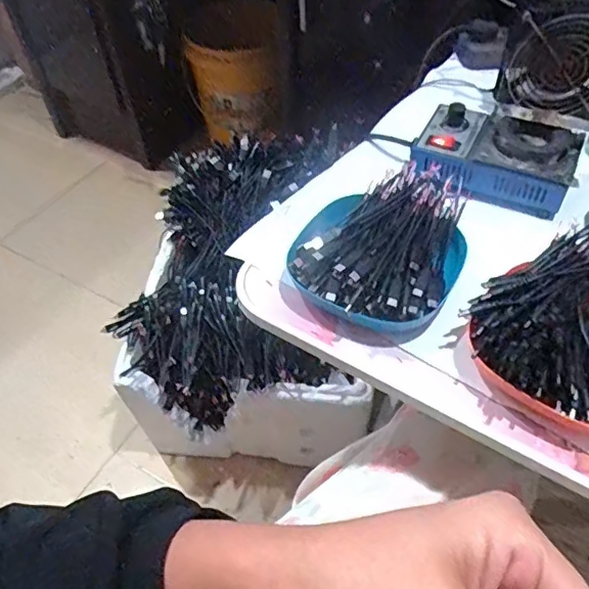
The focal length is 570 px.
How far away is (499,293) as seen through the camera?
0.42 m

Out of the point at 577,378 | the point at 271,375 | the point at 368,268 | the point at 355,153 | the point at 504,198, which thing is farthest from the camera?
the point at 271,375

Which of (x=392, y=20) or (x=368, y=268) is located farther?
(x=392, y=20)

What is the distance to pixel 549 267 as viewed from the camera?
441mm

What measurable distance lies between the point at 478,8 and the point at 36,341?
0.94 meters

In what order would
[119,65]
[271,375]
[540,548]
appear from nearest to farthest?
[540,548], [271,375], [119,65]

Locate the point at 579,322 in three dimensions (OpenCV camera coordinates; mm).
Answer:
(206, 20, 412)

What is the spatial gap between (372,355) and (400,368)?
0.02 metres

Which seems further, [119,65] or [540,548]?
[119,65]

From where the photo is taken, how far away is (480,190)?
52.9cm

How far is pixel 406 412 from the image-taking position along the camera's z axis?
22.60 inches

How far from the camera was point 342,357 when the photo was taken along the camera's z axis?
0.45m

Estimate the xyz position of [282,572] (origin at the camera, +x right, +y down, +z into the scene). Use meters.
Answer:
(-0.004, 0.099, 0.200)

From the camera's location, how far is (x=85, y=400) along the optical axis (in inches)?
41.07

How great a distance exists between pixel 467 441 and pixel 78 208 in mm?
1134

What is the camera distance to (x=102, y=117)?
151.7 cm

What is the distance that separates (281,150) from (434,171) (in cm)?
48.2

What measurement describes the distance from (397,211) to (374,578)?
361 mm

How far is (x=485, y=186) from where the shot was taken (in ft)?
1.74

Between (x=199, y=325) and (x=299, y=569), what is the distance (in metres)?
0.63

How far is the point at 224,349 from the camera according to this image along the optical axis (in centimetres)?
80.3

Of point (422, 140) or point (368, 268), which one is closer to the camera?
point (368, 268)

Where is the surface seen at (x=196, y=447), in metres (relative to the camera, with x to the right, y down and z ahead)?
(-0.151, 0.237, 0.882)
